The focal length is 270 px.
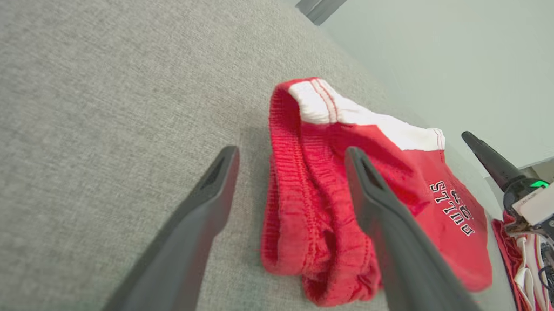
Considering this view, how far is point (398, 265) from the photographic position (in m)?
0.07

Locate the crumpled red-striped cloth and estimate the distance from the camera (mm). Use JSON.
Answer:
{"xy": [530, 285], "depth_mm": 359}

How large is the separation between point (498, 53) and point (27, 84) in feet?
2.82

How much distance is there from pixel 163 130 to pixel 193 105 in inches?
0.93

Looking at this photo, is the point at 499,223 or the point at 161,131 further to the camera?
the point at 499,223

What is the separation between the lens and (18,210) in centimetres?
9.1

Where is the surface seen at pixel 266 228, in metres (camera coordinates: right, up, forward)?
(-0.005, -0.037, 0.135)

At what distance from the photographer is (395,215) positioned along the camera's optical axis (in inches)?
2.89

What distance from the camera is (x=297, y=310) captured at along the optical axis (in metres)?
0.14

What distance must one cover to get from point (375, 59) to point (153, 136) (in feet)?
2.21

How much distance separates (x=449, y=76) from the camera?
68.4 cm

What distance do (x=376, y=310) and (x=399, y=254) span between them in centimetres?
13.9

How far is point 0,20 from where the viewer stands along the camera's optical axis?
0.10 m

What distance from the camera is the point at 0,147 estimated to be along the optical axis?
9.3cm

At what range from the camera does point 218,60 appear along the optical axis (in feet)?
0.56

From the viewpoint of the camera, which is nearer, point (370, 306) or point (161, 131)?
point (161, 131)

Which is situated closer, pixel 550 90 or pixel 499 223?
pixel 499 223

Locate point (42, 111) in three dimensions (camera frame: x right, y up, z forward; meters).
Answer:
(-0.094, 0.018, 0.104)
